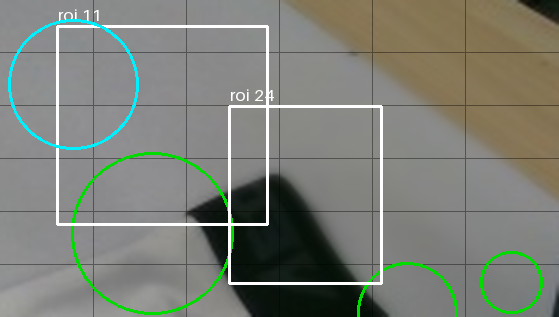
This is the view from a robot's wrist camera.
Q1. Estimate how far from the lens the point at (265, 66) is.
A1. 0.290 m

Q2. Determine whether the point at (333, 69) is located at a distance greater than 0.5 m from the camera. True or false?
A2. false

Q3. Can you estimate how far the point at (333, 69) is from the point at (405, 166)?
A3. 0.055 m

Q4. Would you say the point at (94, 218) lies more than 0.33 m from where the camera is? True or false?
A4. false

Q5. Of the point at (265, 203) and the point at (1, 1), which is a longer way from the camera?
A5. the point at (1, 1)

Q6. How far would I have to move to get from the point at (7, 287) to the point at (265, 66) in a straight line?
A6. 0.139 m

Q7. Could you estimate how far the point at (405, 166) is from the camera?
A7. 0.260 m

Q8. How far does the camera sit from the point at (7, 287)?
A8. 0.219 m

